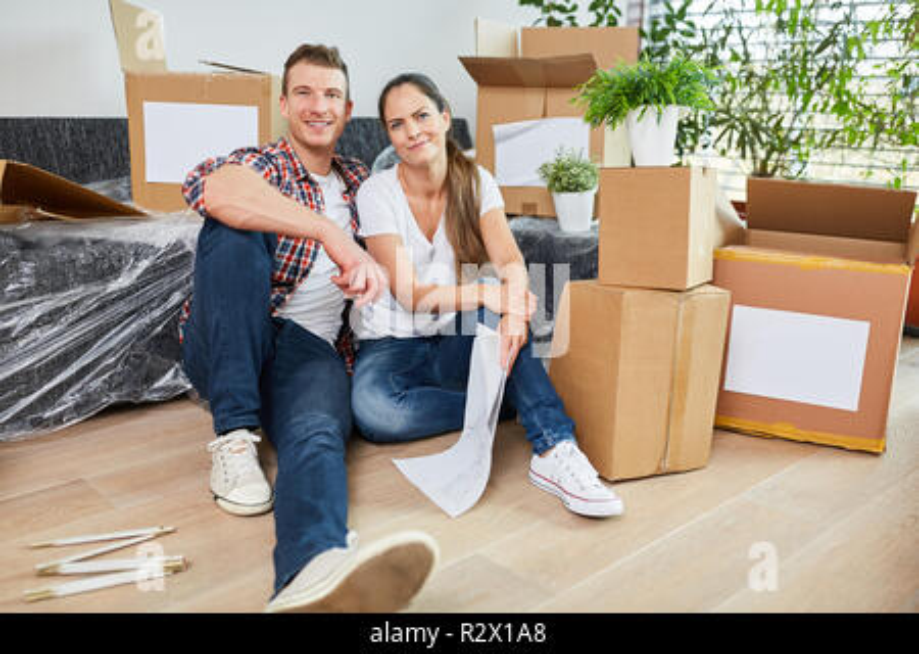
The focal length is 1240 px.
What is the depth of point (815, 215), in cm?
283.1
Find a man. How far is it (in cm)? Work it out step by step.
Location: (293, 344)
Endpoints: (288, 58), (317, 610)
Apparent span = √((317 - 288)² + (610 - 58)²) = 553 px
True span ≈ 109.3 cm
Depth = focal length · true span / apparent span = 1240 · 109.3 / 553 = 245.1 cm
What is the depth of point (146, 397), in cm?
290.5
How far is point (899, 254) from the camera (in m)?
2.72
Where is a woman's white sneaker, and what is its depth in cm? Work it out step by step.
Location: (574, 481)
Endpoints: (534, 456), (619, 514)
Apparent span = √((619 - 534)² + (514 - 456)²) = 103 px
True span ≈ 20.0 cm
Depth = focal length · true span / apparent span = 1240 · 20.0 / 103 = 240.8 cm
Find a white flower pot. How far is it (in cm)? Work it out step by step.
Location: (652, 135)
Endpoints: (648, 164), (656, 111)
Apparent span = √((656 - 648)² + (164 - 111)²) = 54 px
True span ≈ 10.9 cm
Depth = focal length · true span / apparent span = 1240 · 10.9 / 54 = 250.3 cm
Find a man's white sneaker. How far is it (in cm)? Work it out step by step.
Location: (360, 577)
Endpoints: (266, 608), (436, 554)
Apparent span = √((436 - 266)² + (608 - 554)²) = 178 px
True span ≈ 27.8 cm
Depth = focal length · true span / apparent span = 1240 · 27.8 / 178 = 193.7 cm
